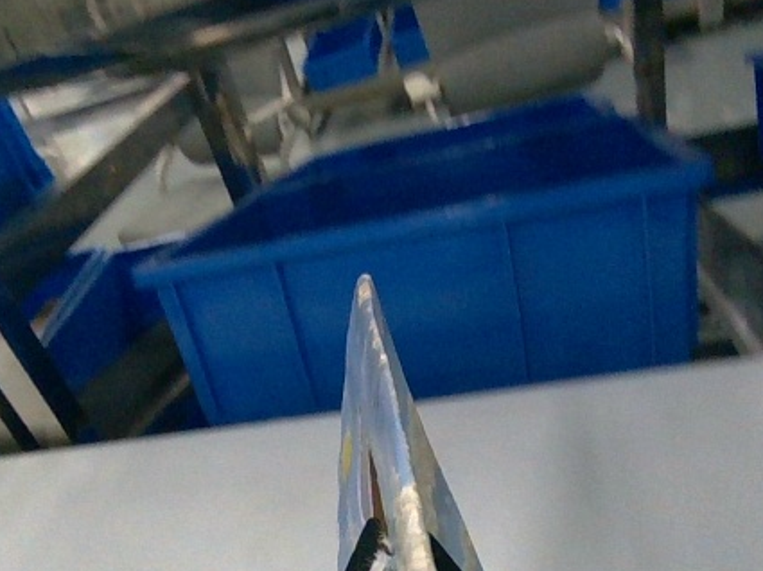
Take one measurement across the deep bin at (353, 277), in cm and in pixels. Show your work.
Physical span ~ 43.5 cm
Edge pixels: (164, 303), (694, 231)
Apparent span = sqrt((694 - 164)**2 + (303 - 231)**2) = 535 px
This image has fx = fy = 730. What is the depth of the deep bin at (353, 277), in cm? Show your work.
Distance = focal length * physical span / apparent span = 730 * 43.5 / 535 = 59.4 cm
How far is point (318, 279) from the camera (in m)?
0.605
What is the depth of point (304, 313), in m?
0.626
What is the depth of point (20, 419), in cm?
70.5
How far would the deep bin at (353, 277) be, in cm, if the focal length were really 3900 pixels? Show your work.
Distance = focal length * physical span / apparent span = 3900 * 43.5 / 535 = 317.1 cm
